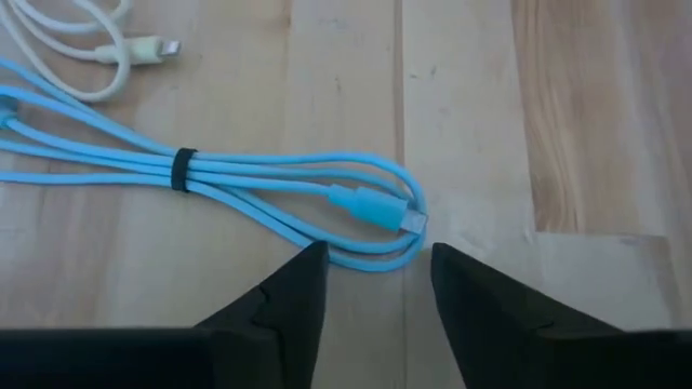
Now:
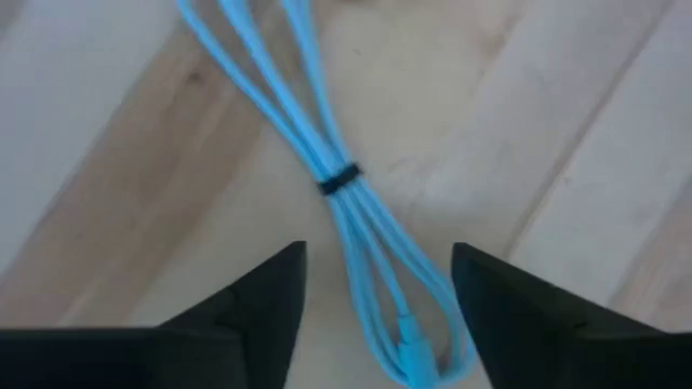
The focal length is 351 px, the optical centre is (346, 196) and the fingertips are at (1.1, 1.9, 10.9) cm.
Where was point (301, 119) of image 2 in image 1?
[129, 155]
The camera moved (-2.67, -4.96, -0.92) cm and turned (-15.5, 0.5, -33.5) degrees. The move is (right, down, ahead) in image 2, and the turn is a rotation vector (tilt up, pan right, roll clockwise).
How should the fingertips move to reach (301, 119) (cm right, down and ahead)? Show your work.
Match in image 1: (129, 155)
Lens distortion: small
Corrected for the turn = (129, 155) rotated by (15.5, -0.5, 33.5) degrees = (193, -76)
Shift in y = -76 - 119 = -195 px
Pixels from centre = -76 - 196 = -272 px
Depth = (focal length × move down - pixels from centre × move ahead) / shift = (351 × (-4.96) - (-272) × (-0.92)) / (-195) = (-1740.96 - 250.24) / (-195) = -1991.2 / (-195) = 10.2 cm
Right of the camera = (x - centre x) × depth / focal length = (301 - 346) × 10.2 / 351 = -1.3 cm
Down from the camera = (y - centre y) × depth / focal length = (119 - 196) × 10.2 / 351 = -2.2 cm
Offset = (right, down, depth) - fingertips = (-1.3, -2.2, 10.2) - (1.1, 1.9, 10.9) = (-2.4, -4.1, -0.7) cm
Between the fingers? no
